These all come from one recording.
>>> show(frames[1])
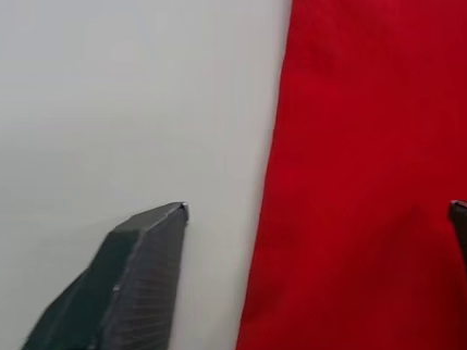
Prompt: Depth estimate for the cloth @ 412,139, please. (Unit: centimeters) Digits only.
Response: 11.2

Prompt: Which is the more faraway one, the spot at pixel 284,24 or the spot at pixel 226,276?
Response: spot at pixel 284,24

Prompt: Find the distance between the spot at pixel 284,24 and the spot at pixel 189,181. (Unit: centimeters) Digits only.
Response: 6.7

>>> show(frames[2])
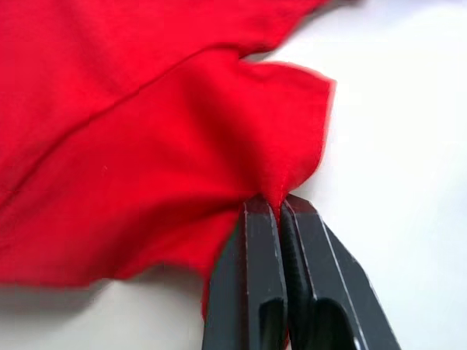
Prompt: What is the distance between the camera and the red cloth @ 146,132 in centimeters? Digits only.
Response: 11.8

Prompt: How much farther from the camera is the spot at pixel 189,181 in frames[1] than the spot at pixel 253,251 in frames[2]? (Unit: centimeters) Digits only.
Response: 4.7

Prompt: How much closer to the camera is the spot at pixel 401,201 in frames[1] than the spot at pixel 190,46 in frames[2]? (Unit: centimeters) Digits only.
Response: 4.8

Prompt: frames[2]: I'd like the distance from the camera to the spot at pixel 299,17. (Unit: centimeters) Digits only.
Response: 17.7

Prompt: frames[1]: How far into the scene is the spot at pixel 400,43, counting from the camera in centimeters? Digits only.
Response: 13.0

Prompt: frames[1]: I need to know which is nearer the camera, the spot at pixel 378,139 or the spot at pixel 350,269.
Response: spot at pixel 350,269

